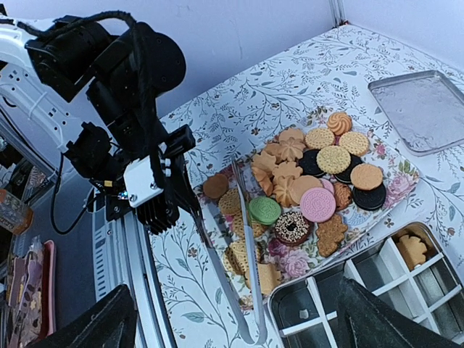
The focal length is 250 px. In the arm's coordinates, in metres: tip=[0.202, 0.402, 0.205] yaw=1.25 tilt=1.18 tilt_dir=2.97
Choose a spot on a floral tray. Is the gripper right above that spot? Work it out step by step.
Floral tray: pixel (295, 261)
Where the gripper would land: (291, 324)
Offset right in the image ≈ 0.005 m
Offset up in the image ≈ 0.080 m
Image right, in the arm's axes = (cos(yaw), sin(yaw)) = (cos(1.25), sin(1.25)) = (0.315, 0.949)
Image up, in the arm's axes = (-sin(yaw), cos(yaw)) = (-0.949, 0.315)
Move = offset right × image right + offset up × image up = 0.005 × (0.315, 0.949) + 0.080 × (-0.949, 0.315) = (-0.074, 0.030) m
Target = tip + move = (0.202, 0.402) + (-0.074, 0.030) = (0.128, 0.432) m
Distance to move = √((-0.074)² + 0.030²) = 0.080 m
Lined up (within 0.02 m)? 0.080 ≥ 0.02, so no
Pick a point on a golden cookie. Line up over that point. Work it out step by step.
Golden cookie: pixel (334, 159)
Where the gripper would land: (291, 324)
Offset right in the image ≈ 0.085 m
Offset up in the image ≈ 0.198 m
Image right, in the arm's axes = (cos(yaw), sin(yaw)) = (cos(1.25), sin(1.25)) = (0.315, 0.949)
Image up, in the arm's axes = (-sin(yaw), cos(yaw)) = (-0.949, 0.315)
Move = offset right × image right + offset up × image up = 0.085 × (0.315, 0.949) + 0.198 × (-0.949, 0.315) = (-0.161, 0.143) m
Target = tip + move = (0.202, 0.402) + (-0.161, 0.143) = (0.041, 0.545) m
Distance to move = √((-0.161)² + 0.143²) = 0.215 m
Lined up to begin with (within 0.02 m)? 0.215 ≥ 0.02, so no
